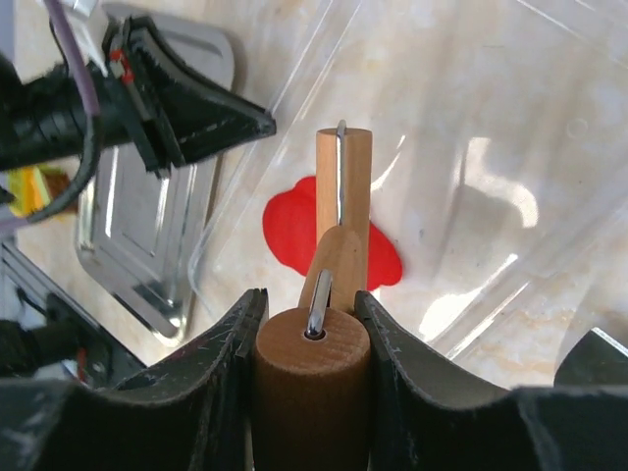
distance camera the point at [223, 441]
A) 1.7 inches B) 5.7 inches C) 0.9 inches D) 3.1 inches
D
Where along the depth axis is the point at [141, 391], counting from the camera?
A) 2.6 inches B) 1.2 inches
A
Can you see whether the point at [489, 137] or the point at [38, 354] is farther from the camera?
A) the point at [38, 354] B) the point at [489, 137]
A
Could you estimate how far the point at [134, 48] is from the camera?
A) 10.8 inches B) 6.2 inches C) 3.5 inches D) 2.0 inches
A
